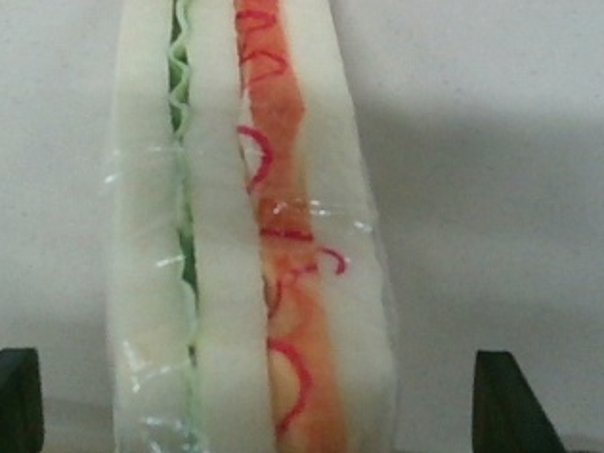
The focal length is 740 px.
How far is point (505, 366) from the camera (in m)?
0.137
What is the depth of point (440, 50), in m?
0.193
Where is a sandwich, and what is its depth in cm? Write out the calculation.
Location: (245, 289)
Edges: (107, 266), (385, 256)
Size in pixels = sqrt((385 - 107)^2 + (266 - 256)^2) = 278 px
Actual size: about 4.8 cm
Distance from the camera = focal length * actual size / size in pixels = 740 * 4.8 / 278 = 12.8 cm
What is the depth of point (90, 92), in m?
0.197
